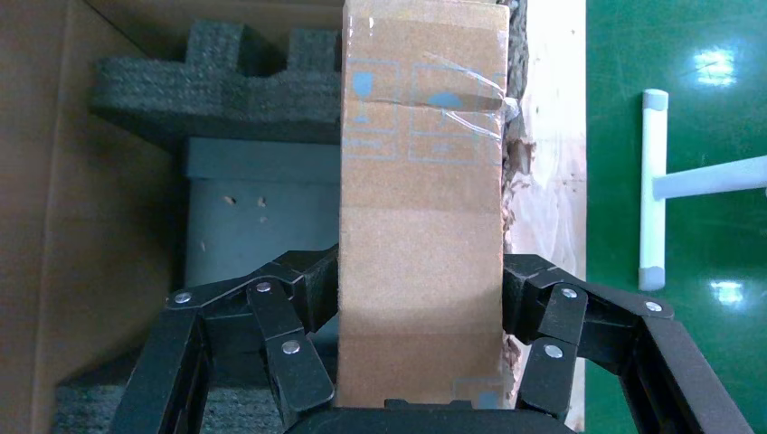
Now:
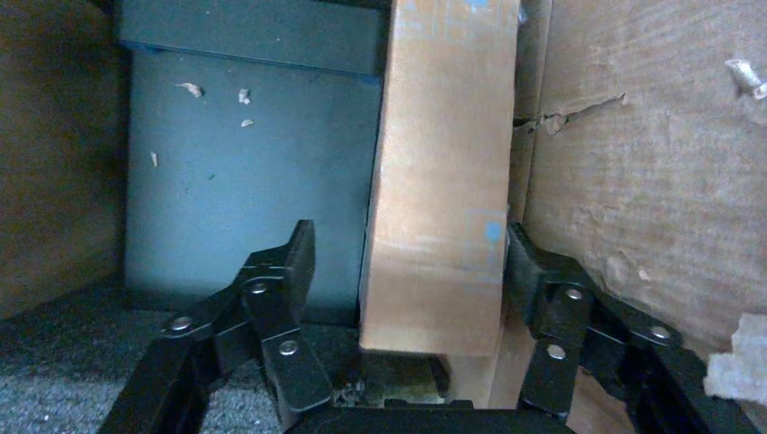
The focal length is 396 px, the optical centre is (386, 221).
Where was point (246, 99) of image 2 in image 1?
[263, 204]
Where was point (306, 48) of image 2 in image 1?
[301, 170]
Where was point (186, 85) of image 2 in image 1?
[224, 197]
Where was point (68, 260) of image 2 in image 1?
[143, 320]
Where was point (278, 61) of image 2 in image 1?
[283, 179]
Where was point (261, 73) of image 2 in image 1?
[273, 186]
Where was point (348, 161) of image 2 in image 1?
[332, 239]
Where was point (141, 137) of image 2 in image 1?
[194, 233]
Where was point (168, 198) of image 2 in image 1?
[211, 272]
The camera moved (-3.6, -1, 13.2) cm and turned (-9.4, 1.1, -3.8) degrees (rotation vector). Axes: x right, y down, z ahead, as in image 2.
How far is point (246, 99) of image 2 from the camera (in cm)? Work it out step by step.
Same point in image 1: (263, 204)
Lens distortion: small
With the camera's turn undone = (263, 204) rotated by (9.4, -1.1, 3.8) degrees = (255, 129)
Disparity in y = 129 - 99 = 30 px
Pixels from centre = 129 - 221 = -92 px
Depth = (focal length · move down - pixels from centre · move ahead) / disparity = (396 · (-1) - (-92) · 13.2) / 30 = (-396 - (-1214.4)) / 30 = 818.4 / 30 = 27.3 cm
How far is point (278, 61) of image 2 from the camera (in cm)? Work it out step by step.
Same point in image 1: (283, 179)
Lens distortion: small
With the camera's turn undone = (283, 179) rotated by (9.4, -1.1, 3.8) degrees = (277, 104)
Disparity in y = 104 - 61 = 43 px
Pixels from centre = 104 - 221 = -117 px
Depth = (focal length · move down - pixels from centre · move ahead) / disparity = (396 · (-1) - (-117) · 13.2) / 43 = (-396 - (-1544.4)) / 43 = 1148.4 / 43 = 26.7 cm
